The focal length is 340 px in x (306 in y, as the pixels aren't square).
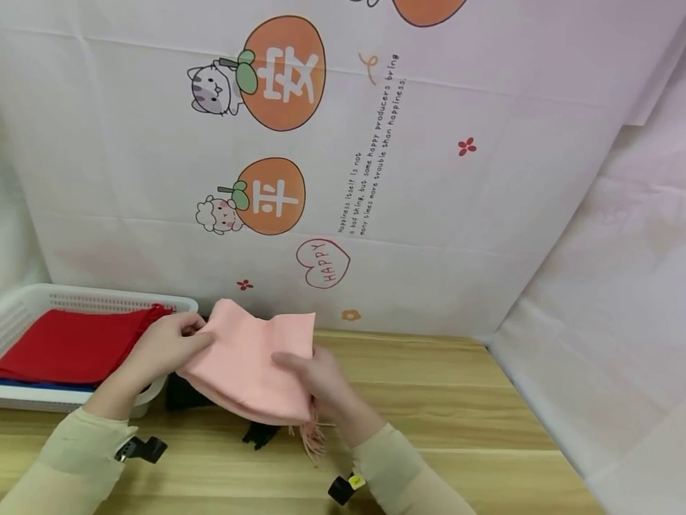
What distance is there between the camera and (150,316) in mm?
597

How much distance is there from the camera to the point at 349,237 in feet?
2.194

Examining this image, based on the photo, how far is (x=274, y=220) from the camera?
2.043ft

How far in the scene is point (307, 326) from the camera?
0.564 metres

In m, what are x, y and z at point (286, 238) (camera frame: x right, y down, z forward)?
(-0.110, -0.040, 0.651)

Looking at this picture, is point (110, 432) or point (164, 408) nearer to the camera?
point (110, 432)

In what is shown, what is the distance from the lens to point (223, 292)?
2.317ft

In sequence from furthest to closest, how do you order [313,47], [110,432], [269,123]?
[269,123] > [313,47] > [110,432]

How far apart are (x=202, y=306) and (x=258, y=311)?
4.90 inches

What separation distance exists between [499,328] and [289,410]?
1.955 ft

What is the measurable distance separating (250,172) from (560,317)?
0.687 meters

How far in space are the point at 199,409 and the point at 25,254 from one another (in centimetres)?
47.7

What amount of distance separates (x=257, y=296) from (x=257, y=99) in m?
0.432

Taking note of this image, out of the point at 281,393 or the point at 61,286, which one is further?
the point at 61,286

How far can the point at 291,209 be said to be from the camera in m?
0.617

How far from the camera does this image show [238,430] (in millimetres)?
539

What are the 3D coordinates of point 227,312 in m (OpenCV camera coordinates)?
(-0.200, 0.106, 0.571)

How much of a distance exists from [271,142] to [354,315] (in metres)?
0.463

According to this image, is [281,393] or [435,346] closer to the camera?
[281,393]

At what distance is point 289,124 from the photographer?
529 millimetres

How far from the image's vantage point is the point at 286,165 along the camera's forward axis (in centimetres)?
56.7

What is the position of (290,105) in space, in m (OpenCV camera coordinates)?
(-0.080, -0.258, 0.511)

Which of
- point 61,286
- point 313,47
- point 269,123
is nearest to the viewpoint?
point 313,47
